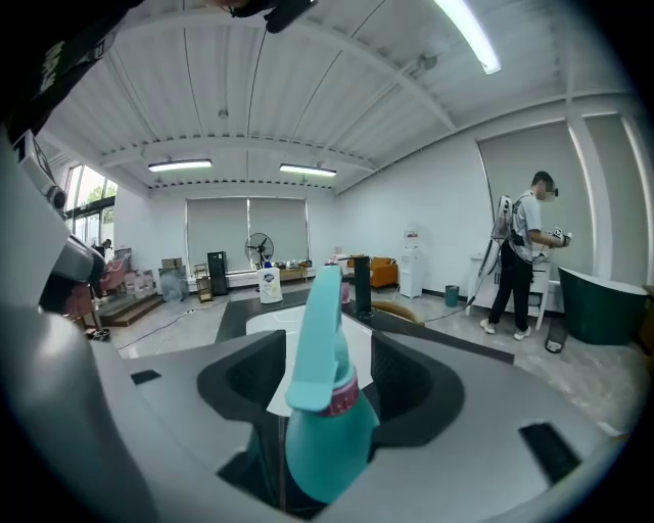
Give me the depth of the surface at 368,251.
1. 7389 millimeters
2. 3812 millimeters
2.
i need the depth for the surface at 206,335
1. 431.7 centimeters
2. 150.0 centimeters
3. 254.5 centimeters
2.
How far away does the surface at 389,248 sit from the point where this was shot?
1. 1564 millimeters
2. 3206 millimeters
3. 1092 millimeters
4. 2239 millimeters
2.
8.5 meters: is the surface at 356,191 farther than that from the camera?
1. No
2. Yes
1.
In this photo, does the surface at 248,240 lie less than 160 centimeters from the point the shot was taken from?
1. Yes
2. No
2.
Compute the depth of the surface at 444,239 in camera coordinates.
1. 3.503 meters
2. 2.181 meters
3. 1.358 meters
2.
